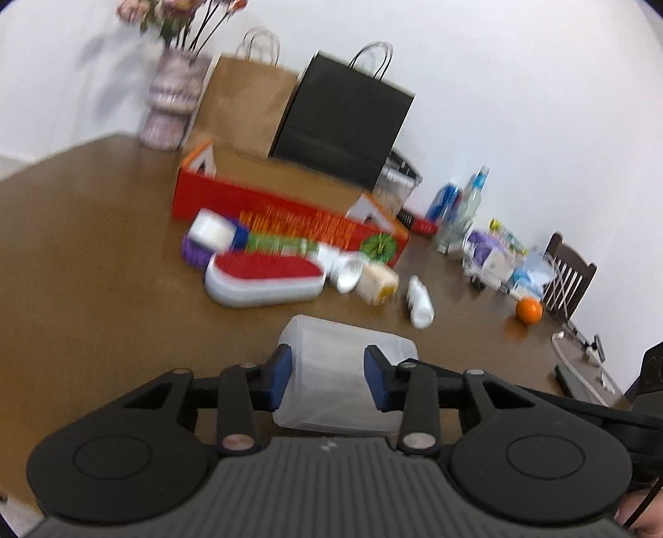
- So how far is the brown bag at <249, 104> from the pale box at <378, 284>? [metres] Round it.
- About 0.54 m
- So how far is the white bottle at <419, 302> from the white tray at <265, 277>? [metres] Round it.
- About 0.21 m
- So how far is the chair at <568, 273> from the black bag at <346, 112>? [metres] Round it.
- About 1.12 m
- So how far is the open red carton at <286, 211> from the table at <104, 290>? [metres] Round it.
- About 0.24 m
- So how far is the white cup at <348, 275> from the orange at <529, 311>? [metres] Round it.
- About 0.45 m
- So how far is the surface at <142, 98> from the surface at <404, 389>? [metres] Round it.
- About 0.90 m
